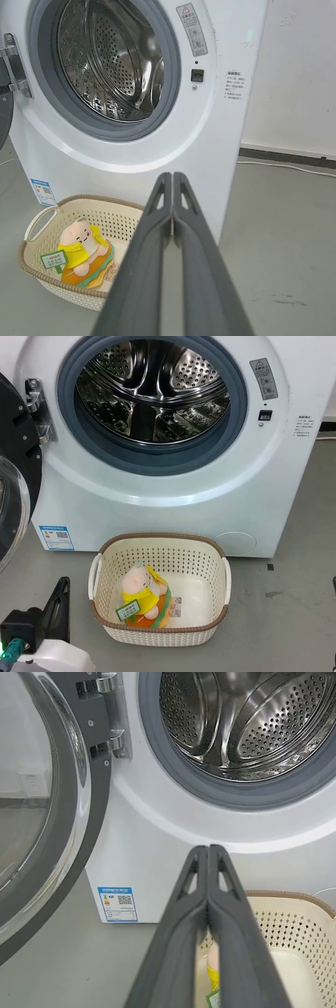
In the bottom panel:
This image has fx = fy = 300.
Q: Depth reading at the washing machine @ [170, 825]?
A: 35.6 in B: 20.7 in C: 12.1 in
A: B
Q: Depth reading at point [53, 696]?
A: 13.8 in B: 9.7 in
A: B
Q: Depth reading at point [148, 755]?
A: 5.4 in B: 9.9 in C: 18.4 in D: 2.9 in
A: C
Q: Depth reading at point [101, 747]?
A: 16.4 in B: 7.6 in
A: A
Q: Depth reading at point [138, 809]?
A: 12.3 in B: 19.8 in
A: B
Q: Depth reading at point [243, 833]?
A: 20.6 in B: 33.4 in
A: A
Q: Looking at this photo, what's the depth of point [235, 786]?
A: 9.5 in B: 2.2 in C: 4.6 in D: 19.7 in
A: D
